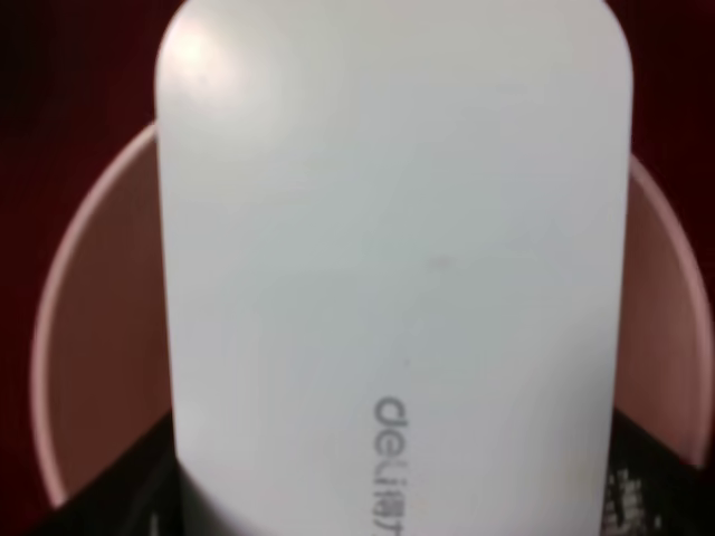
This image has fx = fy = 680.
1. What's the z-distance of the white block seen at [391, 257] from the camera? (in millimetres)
85mm
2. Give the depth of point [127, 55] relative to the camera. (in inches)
8.6in
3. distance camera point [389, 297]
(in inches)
3.4in
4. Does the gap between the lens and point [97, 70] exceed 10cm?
yes
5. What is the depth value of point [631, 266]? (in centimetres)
16.2cm
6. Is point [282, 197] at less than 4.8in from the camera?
yes
